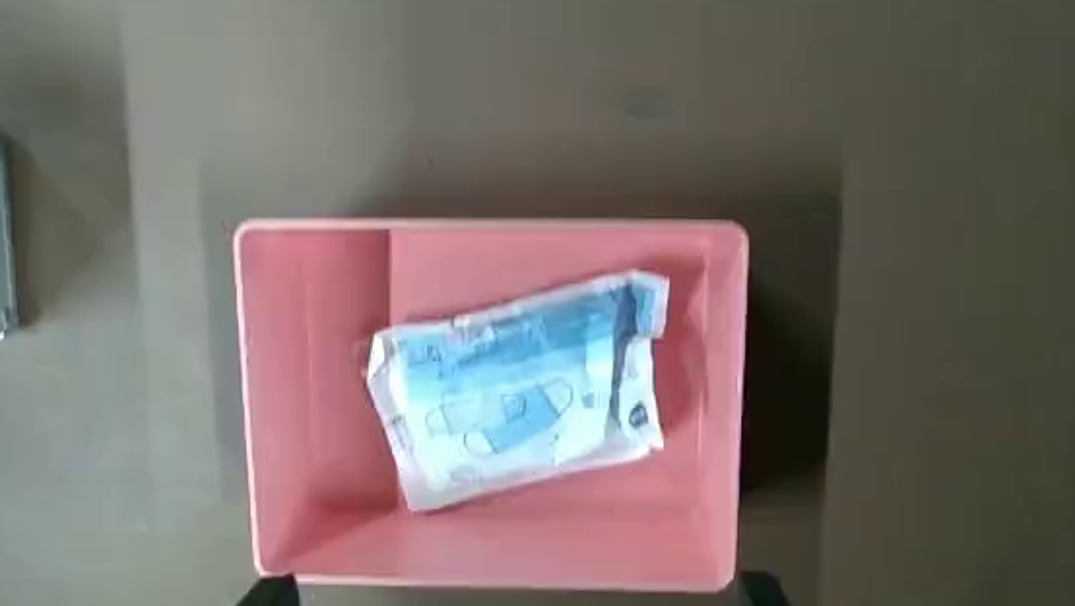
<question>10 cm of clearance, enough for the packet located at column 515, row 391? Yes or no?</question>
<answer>no</answer>
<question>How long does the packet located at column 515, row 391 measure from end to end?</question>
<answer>Best guess, 21.0 cm.</answer>
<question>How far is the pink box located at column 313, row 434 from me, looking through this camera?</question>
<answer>Somewhere near 58.2 cm.</answer>
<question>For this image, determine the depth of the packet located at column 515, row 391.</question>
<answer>Roughly 55.5 cm.</answer>
